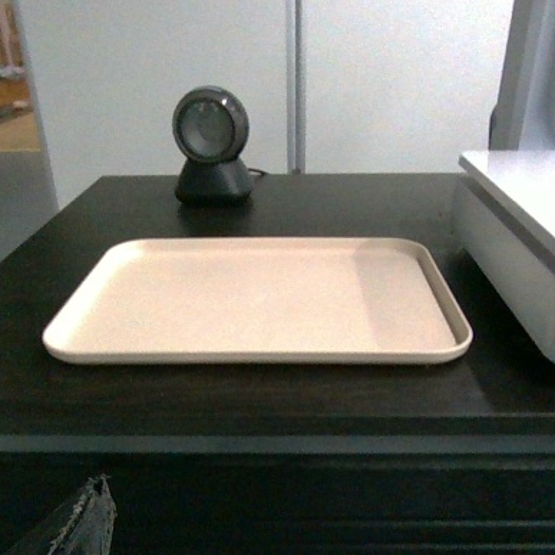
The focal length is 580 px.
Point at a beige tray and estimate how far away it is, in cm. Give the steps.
Position in the image: (255, 300)
Opposite edges: (68, 300), (455, 300)
Size in the image = 455 - 68 = 387 px
True size ≈ 30.1 cm
Depth = focal length × true size / size in the image = 580 × 30.1 / 387 = 45.1 cm
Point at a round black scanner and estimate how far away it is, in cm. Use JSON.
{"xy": [212, 144], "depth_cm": 68.9}
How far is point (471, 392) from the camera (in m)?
0.36
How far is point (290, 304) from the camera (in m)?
0.47
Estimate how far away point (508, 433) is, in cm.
34.2
